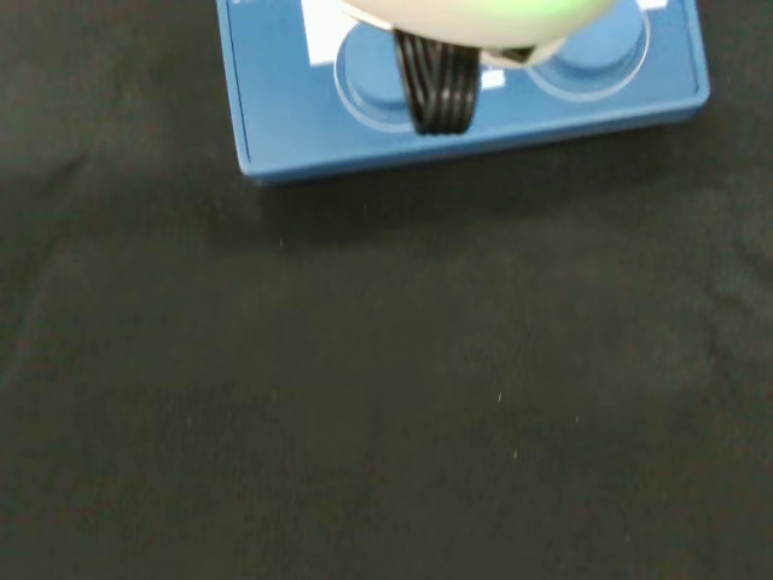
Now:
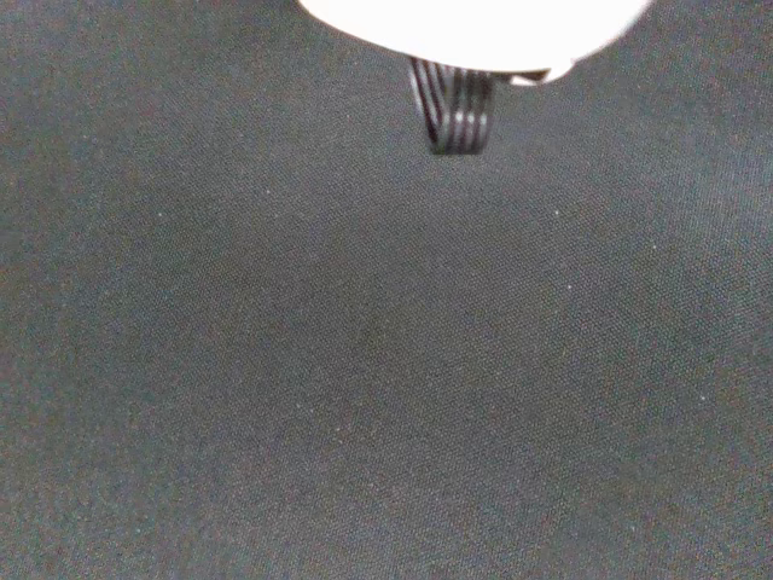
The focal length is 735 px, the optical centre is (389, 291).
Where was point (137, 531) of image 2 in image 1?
out of view
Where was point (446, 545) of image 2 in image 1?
out of view
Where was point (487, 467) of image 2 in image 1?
out of view
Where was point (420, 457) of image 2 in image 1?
out of view
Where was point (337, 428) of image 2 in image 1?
out of view
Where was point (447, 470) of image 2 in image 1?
out of view
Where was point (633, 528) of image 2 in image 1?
out of view
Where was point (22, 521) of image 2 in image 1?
out of view
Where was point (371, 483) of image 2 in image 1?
out of view
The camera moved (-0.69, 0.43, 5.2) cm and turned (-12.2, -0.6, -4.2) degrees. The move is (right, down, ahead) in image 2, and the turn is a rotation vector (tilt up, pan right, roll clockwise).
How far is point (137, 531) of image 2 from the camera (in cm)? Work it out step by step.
Same point in image 1: out of view, so can't triangulate
Estimated depth ≈ 17.4 cm
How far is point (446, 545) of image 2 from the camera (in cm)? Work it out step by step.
Same point in image 1: out of view, so can't triangulate
Estimated depth ≈ 16.8 cm
